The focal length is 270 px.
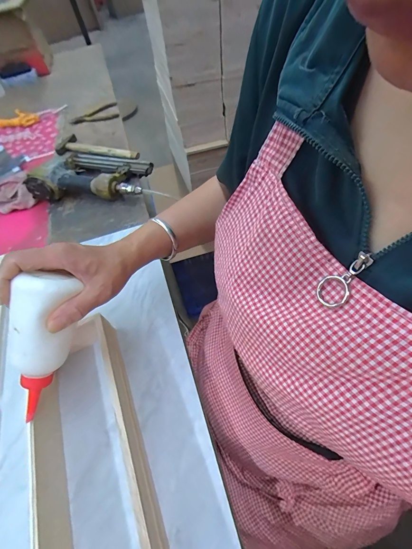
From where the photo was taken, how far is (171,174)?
3.409ft

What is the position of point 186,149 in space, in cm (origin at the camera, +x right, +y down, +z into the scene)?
(-4.5, -28.5, 61.0)

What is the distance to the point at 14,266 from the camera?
0.25 m

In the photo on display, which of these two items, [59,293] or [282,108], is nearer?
[282,108]

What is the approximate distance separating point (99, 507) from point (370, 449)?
28.8cm

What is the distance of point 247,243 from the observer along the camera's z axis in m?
0.21

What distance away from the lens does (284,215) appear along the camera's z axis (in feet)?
0.60

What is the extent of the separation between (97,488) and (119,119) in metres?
0.87

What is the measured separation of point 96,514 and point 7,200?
2.120ft

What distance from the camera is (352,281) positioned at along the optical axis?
16.2 centimetres

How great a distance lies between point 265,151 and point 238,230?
6.3cm

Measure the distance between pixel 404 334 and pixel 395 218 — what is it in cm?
6.0

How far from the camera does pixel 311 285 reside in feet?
0.59

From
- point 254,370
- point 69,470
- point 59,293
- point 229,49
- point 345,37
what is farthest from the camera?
point 229,49

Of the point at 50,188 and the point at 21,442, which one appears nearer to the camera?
the point at 21,442

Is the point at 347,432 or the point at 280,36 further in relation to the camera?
the point at 280,36

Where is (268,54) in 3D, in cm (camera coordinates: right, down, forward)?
(4.8, -17.1, 20.9)

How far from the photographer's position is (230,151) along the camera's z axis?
302 millimetres

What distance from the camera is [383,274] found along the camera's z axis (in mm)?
147

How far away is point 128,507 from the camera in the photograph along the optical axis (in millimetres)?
288

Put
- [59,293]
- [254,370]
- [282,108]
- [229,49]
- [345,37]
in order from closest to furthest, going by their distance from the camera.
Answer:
[345,37], [282,108], [254,370], [59,293], [229,49]

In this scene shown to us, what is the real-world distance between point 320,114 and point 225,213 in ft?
0.38

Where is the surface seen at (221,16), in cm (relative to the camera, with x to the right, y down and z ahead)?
(2.6, -43.6, 45.4)
